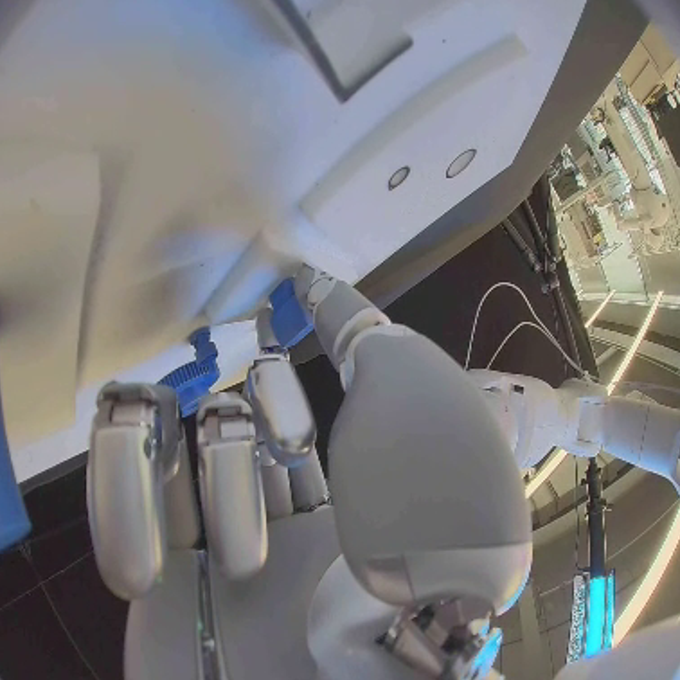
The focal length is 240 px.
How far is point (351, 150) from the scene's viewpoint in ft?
0.279

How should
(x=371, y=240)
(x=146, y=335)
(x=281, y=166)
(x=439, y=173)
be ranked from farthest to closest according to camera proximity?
(x=371, y=240) > (x=439, y=173) > (x=146, y=335) > (x=281, y=166)

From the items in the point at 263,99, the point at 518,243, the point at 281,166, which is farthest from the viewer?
the point at 518,243

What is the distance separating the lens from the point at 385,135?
8.1cm

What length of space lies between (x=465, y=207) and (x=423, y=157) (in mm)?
183

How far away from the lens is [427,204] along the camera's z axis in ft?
0.515

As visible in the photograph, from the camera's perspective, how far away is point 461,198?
0.666 feet

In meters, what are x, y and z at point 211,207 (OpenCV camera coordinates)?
(-0.041, -0.035, 0.068)

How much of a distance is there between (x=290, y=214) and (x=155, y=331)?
0.259 feet

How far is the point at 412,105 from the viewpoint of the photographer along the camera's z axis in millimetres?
75

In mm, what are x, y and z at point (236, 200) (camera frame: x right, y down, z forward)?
(-35, -38, 73)

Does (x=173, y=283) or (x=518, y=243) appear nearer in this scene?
(x=173, y=283)

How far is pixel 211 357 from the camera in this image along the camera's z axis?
0.433 ft

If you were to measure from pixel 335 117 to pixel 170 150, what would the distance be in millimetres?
50

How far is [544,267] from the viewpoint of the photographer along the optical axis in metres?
0.515

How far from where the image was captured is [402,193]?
0.399ft

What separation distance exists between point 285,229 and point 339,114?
0.158 ft

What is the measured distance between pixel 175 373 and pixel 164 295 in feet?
0.273

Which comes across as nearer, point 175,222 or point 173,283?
point 175,222

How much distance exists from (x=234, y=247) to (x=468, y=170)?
15.2cm

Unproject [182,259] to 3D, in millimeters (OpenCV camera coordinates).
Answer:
(-58, -25, 77)

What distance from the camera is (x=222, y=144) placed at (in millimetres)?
53
